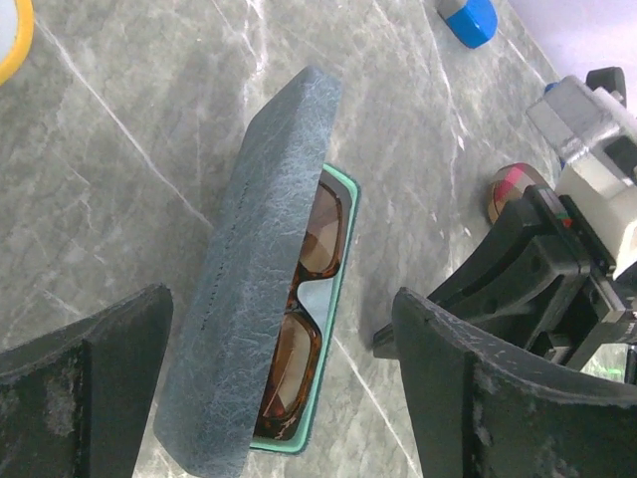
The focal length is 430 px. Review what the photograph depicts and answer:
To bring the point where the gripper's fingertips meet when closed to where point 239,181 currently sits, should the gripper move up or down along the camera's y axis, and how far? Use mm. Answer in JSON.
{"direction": "up", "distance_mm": 45}

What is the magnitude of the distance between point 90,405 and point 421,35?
36.1cm

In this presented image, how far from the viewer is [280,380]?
0.210 m

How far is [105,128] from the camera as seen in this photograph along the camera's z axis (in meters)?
0.203

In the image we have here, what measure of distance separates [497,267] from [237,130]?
0.524 ft

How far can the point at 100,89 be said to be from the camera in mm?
204

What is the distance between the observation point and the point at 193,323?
180 millimetres

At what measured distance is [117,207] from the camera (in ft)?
0.659

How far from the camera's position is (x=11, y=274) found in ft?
0.564

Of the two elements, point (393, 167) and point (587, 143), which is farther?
point (393, 167)

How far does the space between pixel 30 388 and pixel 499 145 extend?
0.406 meters

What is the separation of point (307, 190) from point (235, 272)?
0.040 meters

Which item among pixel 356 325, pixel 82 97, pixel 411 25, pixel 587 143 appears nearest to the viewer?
pixel 587 143

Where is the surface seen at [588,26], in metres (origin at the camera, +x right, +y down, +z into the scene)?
(0.299, -0.235, 0.488)

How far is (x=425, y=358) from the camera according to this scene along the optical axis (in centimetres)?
11.1

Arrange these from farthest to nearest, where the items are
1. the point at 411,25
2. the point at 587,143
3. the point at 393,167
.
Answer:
the point at 411,25, the point at 393,167, the point at 587,143

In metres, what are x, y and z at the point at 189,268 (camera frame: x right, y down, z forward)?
(-0.066, 0.015, 0.216)

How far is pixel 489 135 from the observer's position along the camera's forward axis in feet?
1.283

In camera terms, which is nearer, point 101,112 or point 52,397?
point 52,397

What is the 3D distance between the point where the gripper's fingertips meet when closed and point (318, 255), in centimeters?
8.7

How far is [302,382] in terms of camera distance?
21.8 cm

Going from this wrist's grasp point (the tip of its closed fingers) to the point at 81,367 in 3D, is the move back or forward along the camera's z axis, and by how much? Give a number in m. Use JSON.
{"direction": "back", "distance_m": 0.064}

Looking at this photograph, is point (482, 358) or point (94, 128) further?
point (94, 128)

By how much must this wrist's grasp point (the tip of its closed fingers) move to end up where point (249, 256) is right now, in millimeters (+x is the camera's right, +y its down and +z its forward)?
(-11, -12, 1)

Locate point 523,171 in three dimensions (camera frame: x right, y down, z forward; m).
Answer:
(0.166, -0.055, 0.357)

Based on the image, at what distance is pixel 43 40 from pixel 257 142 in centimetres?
11.0

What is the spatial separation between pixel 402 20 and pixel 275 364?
28.7 cm
